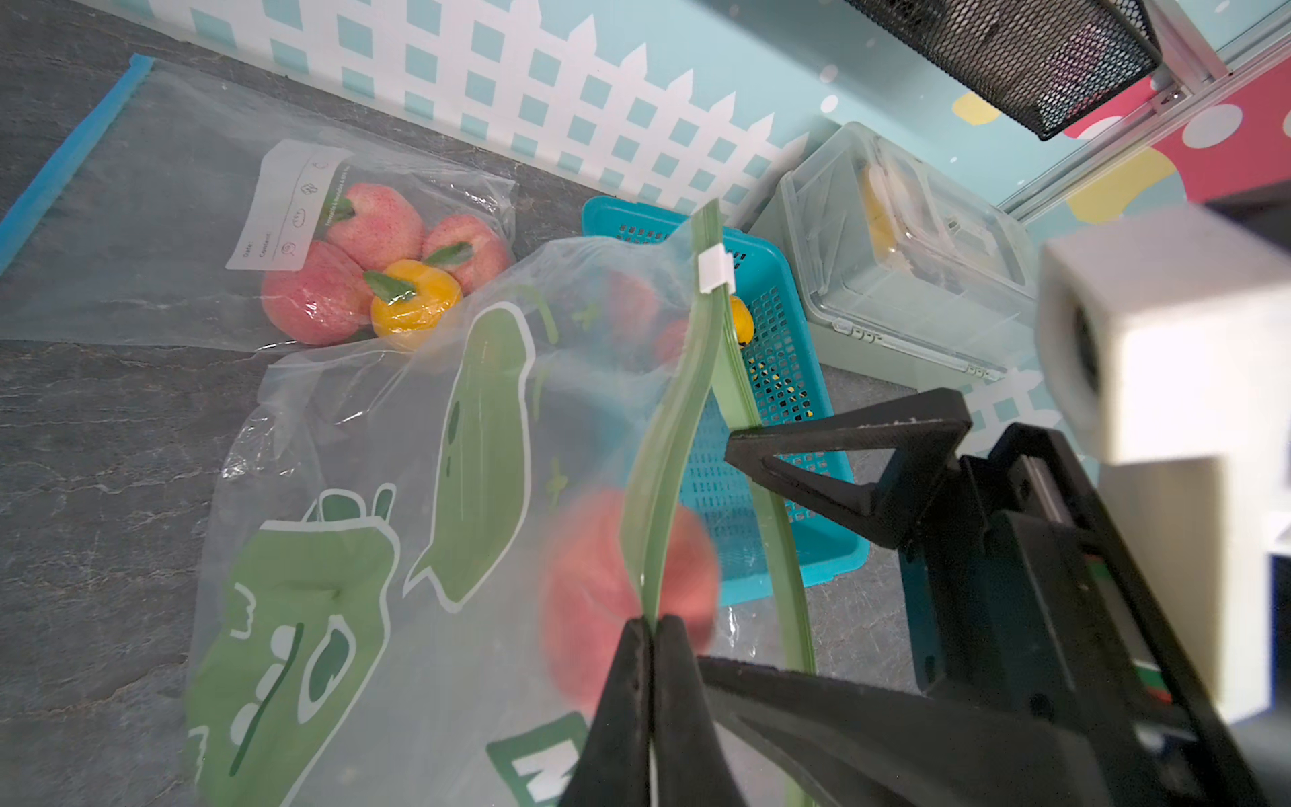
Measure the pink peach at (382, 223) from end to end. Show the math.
Actual size: about 6.7 cm
Edges: (354, 260), (403, 197)
Apparent size = sqrt((403 - 354)^2 + (260 - 197)^2) = 80 px
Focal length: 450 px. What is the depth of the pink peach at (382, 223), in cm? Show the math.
Distance from the camera = focal length * actual size / apparent size = 450 * 6.7 / 80 = 37.7 cm
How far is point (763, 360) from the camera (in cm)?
55.1
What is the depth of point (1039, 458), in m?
0.141
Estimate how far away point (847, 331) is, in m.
0.539
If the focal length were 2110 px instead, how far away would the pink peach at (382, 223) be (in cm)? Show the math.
Distance from the camera = focal length * actual size / apparent size = 2110 * 6.7 / 80 = 176.7 cm
